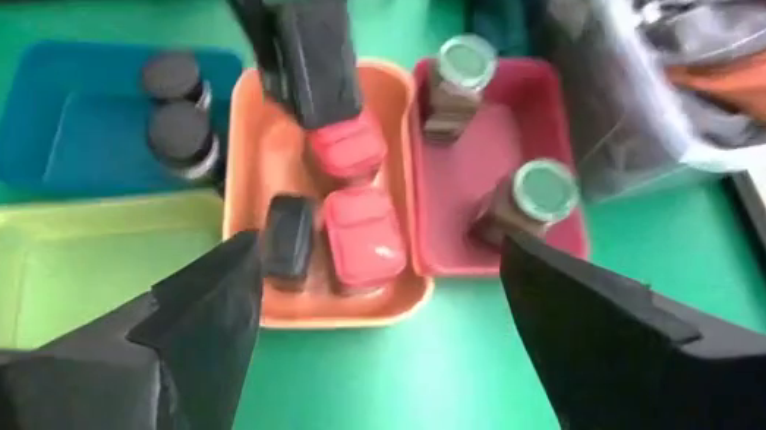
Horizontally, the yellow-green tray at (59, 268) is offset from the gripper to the left.
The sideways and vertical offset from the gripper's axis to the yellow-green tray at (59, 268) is 24 cm left and 16 cm down.
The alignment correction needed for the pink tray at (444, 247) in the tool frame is 8 cm right and 15 cm down.
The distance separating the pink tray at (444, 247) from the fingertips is 32 cm.
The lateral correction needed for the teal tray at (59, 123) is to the left.
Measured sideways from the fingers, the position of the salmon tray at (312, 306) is 3 cm left.
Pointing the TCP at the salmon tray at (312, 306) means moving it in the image down.
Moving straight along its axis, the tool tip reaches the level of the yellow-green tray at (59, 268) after 24 cm.
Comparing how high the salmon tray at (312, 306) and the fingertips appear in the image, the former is lower.
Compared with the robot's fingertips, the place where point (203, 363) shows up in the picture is lower.
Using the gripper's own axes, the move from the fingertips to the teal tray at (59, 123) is 27 cm left, 6 cm down and 33 cm forward.
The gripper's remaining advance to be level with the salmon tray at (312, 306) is 19 cm.
